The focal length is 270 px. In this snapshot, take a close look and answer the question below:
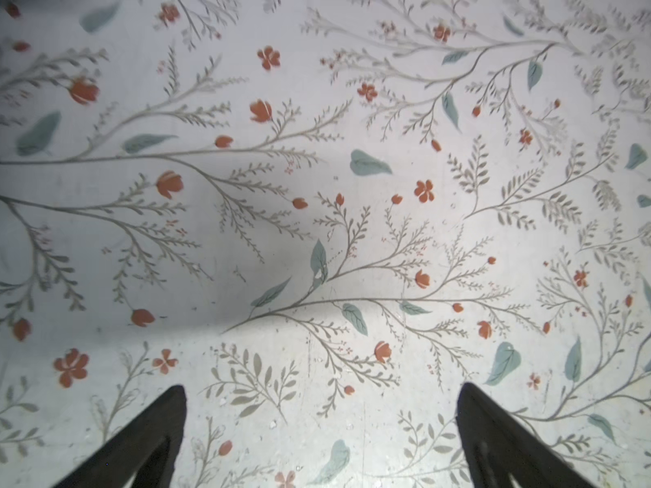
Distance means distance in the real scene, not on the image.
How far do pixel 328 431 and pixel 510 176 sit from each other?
21.9 cm

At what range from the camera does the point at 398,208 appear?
19.5 cm

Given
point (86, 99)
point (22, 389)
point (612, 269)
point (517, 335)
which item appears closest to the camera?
point (22, 389)

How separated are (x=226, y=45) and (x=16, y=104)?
127 millimetres

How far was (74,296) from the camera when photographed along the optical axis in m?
0.147

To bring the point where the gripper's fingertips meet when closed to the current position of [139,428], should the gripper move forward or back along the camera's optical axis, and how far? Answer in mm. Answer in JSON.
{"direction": "back", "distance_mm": 22}

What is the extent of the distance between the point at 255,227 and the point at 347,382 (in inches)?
4.21

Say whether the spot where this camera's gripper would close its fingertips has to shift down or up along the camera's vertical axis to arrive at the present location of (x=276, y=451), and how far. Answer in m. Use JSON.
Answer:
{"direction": "down", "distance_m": 0.060}

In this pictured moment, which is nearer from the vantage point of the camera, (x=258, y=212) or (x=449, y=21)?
(x=258, y=212)

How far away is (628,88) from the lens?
265 mm

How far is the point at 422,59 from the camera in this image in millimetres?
220

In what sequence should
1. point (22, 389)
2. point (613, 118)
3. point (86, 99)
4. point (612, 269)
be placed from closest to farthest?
point (22, 389), point (86, 99), point (612, 269), point (613, 118)

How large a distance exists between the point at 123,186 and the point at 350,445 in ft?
0.649

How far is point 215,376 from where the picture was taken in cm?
15.5

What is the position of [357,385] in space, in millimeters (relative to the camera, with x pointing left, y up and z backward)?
(-19, -82, -170)

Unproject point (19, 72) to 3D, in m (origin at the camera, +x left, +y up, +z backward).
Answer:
(0.181, 0.095, -0.158)

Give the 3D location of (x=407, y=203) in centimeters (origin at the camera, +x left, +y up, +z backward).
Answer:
(-5.8, 2.7, -19.7)

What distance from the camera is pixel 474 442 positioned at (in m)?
0.085

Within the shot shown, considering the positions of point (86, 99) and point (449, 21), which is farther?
point (449, 21)

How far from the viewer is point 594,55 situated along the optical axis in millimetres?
263

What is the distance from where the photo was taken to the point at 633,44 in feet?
0.906

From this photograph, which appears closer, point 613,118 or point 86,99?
point 86,99

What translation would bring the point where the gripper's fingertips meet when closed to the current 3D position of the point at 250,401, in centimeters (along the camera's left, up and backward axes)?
(4.1, -3.4, -6.3)

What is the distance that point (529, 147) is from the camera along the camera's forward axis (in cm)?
22.9

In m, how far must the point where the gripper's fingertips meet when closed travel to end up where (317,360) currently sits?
0.076

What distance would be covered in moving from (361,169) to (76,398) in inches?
8.10

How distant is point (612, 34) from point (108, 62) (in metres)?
0.437
